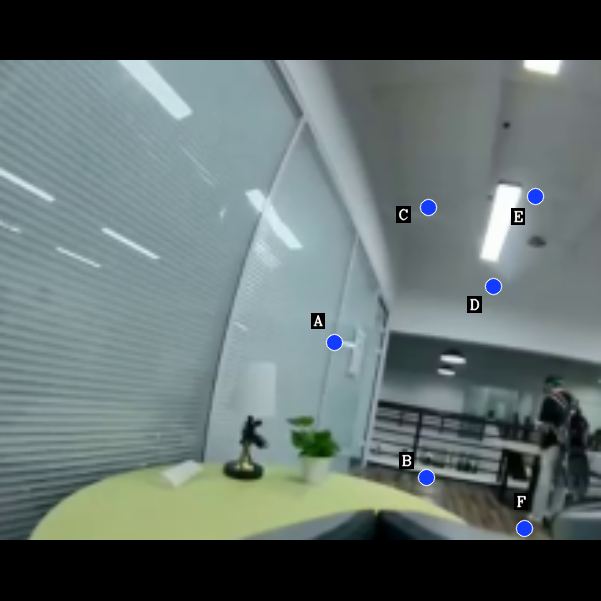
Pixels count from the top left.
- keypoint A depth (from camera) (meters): 2.1
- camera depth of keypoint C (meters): 3.3
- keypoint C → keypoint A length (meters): 2.4
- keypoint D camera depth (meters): 3.4
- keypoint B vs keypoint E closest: keypoint E
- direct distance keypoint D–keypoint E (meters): 1.5
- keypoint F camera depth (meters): 1.3
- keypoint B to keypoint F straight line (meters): 1.7
